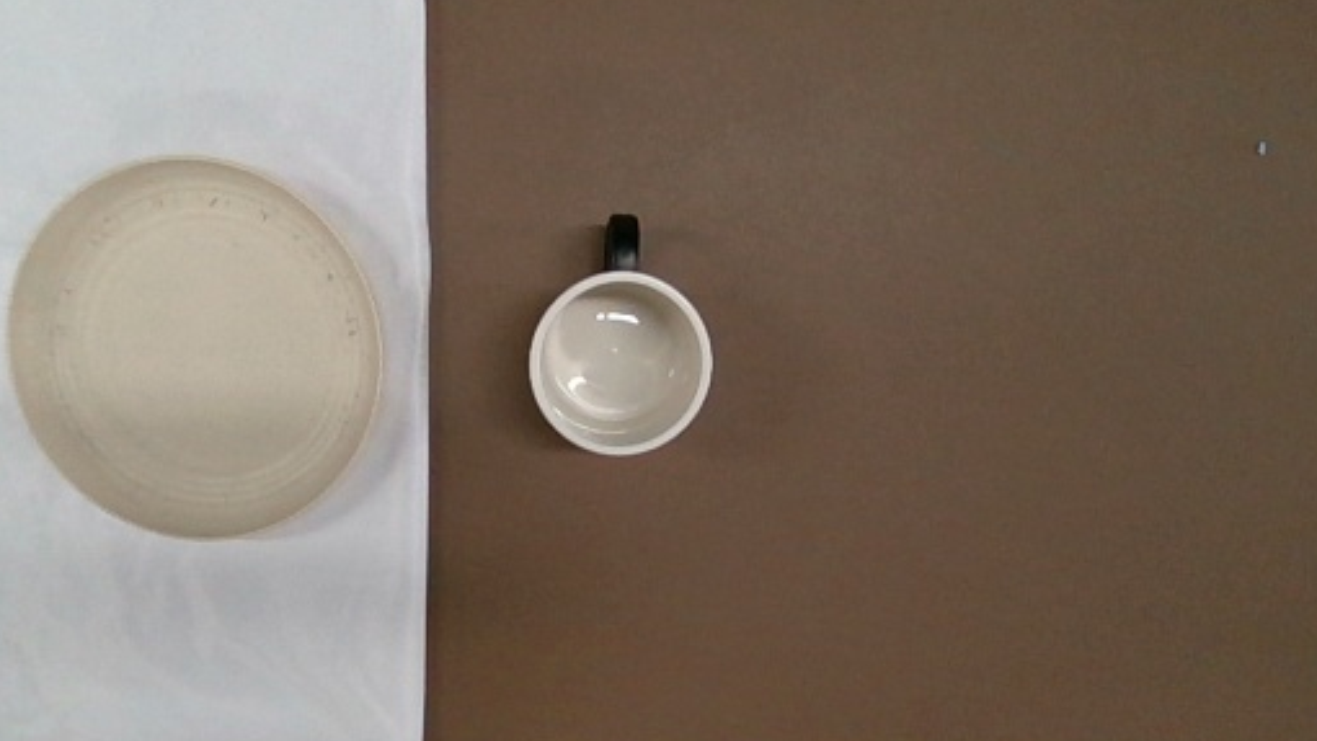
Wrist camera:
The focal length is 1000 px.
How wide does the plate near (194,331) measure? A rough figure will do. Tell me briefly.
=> Probably around 22 cm.
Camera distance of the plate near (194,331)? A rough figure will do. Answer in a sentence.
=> The camera is 61 cm from the plate near (194,331).
